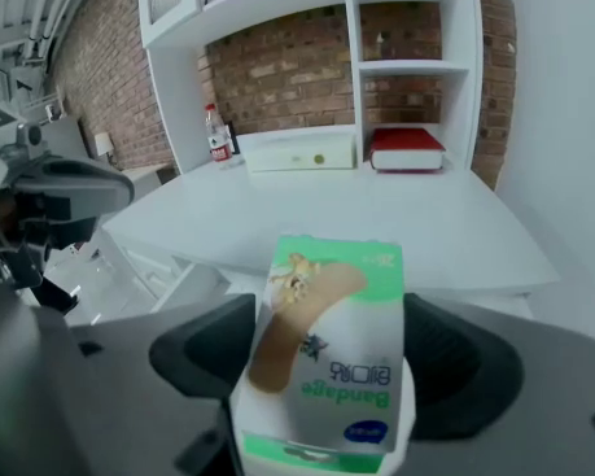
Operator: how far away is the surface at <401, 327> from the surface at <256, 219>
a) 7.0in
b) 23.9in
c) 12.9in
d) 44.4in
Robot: c
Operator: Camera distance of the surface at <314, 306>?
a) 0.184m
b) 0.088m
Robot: b
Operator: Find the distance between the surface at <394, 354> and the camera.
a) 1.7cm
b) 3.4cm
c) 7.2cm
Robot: c
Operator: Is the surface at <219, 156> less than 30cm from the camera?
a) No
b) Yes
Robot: a
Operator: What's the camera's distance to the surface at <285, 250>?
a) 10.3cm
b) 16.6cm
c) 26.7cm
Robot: a
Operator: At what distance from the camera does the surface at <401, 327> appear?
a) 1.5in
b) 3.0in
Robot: b
